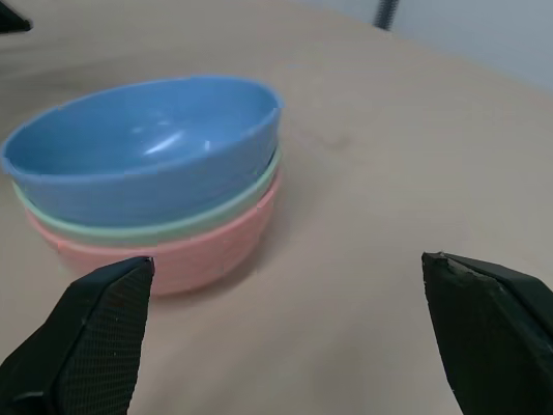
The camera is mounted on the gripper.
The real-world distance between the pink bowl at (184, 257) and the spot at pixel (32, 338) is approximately 0.120 m.
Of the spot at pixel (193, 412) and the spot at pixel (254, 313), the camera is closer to the spot at pixel (193, 412).
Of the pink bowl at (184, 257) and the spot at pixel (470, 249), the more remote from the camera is the spot at pixel (470, 249).
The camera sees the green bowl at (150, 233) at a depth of 0.169 m.
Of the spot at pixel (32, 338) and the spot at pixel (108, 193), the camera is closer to the spot at pixel (32, 338).
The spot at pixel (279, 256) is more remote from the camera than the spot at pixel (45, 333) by 0.190 m.
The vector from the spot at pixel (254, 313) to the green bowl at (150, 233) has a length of 0.079 m.
